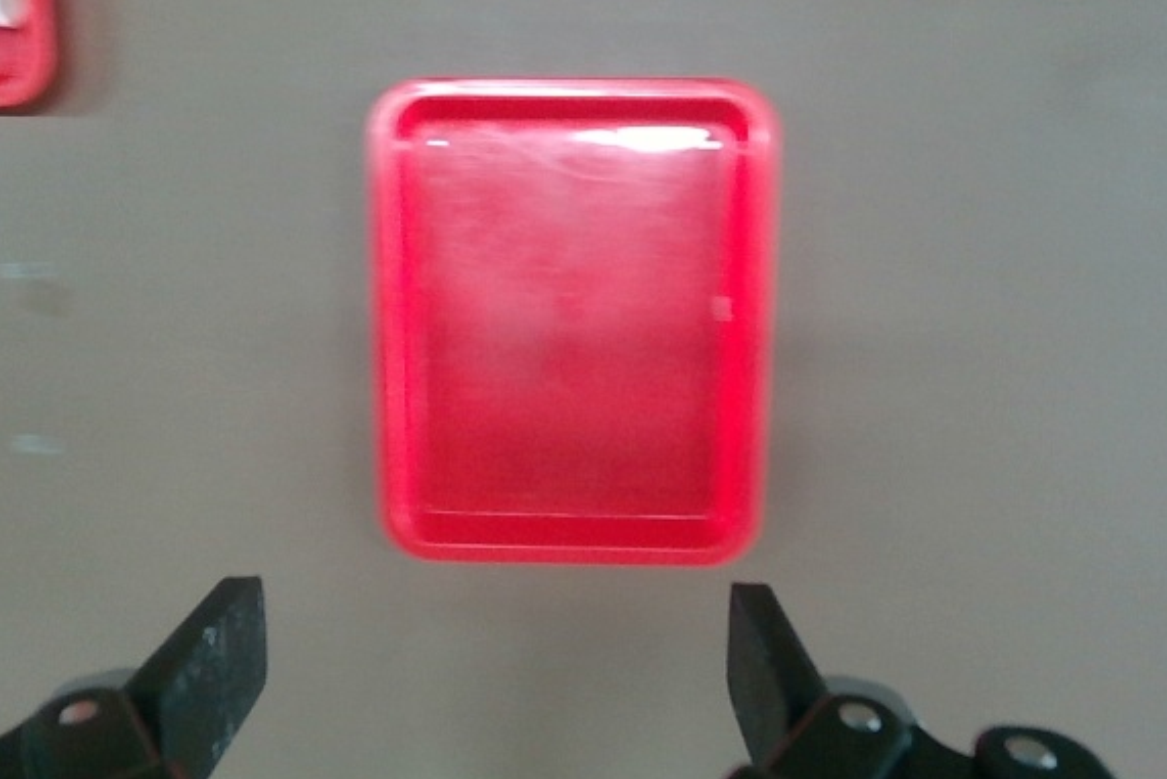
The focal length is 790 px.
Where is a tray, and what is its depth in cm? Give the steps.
Pixel: (577, 227)
Endpoints: (573, 80), (573, 561)
Size in the image = 561 − 80 = 481 px
True size ≈ 33.0 cm
Depth = focal length × true size ÷ size in the image = 790 × 33.0 ÷ 481 = 54.2 cm
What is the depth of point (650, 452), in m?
0.572
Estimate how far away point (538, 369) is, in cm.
56.7
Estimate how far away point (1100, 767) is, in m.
0.093
